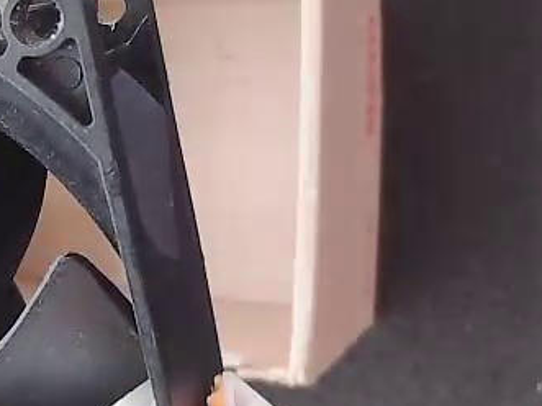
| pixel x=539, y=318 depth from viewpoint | 325 millimeters. |
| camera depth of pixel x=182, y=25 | 363 millimeters. |
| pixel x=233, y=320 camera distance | 330 millimeters. |
